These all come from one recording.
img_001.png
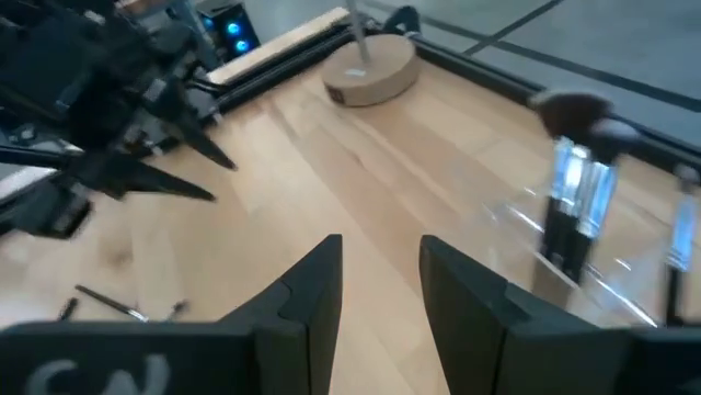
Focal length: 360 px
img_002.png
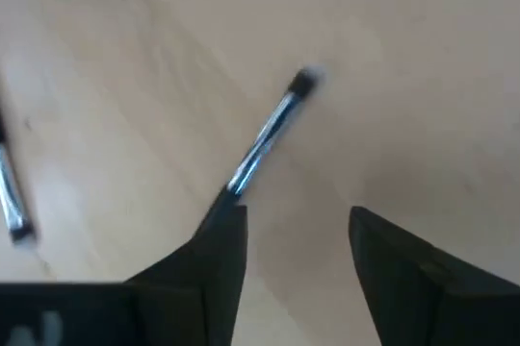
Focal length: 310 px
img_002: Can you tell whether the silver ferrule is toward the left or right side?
left

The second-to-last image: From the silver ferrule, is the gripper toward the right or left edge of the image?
left

